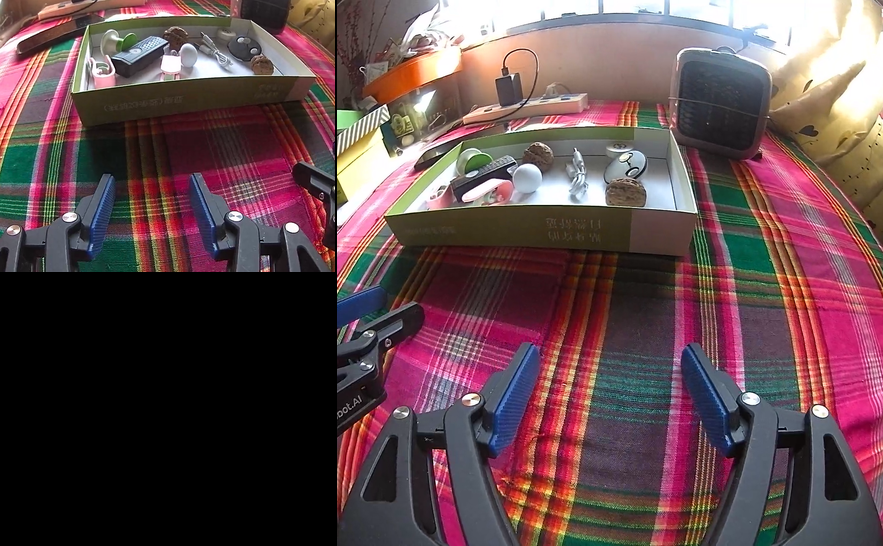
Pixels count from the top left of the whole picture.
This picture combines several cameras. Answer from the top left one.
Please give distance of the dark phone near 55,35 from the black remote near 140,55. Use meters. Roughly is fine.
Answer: 0.18 meters.
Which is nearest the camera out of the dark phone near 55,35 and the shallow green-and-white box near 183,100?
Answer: The shallow green-and-white box.
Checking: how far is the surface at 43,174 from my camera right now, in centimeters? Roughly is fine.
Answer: 12 centimeters.
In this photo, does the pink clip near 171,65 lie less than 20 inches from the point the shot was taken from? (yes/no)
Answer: Yes.
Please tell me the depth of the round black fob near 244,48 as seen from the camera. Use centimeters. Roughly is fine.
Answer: 22 centimeters.
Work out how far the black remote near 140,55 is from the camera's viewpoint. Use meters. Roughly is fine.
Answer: 0.18 meters.
